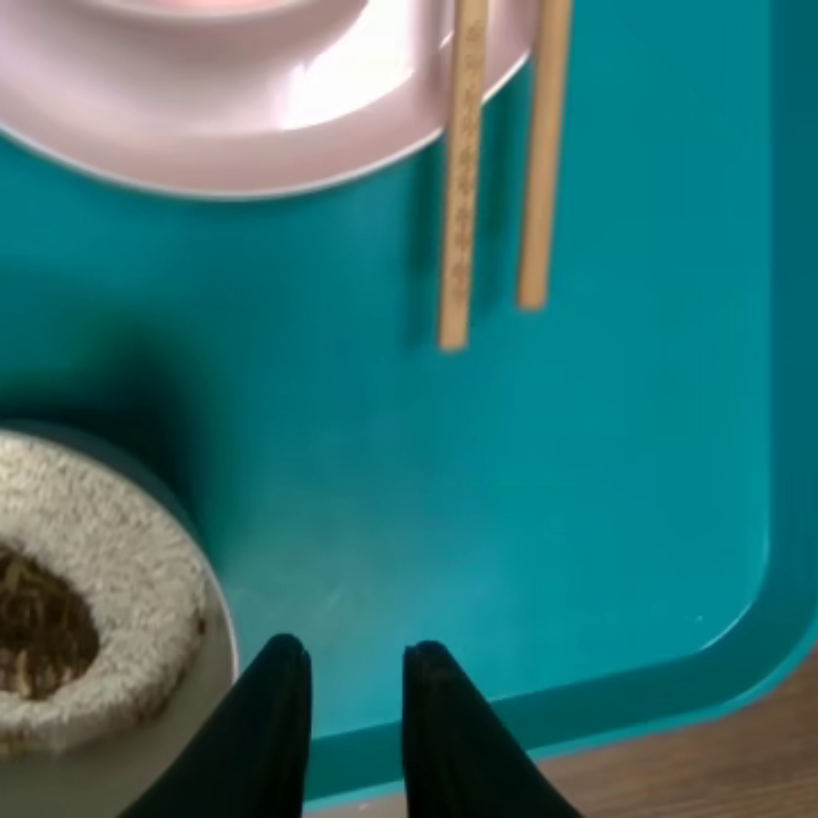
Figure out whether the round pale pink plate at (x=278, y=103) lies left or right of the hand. My answer: left.
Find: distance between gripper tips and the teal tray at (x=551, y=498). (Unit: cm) 14 cm from the fingertips.
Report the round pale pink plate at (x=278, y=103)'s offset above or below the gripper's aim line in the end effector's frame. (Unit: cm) Just 6 cm up.
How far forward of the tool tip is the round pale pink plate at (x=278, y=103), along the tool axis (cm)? About 13 cm along the axis.
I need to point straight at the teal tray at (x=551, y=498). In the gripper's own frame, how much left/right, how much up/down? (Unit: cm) Move the gripper 6 cm right and 5 cm down.
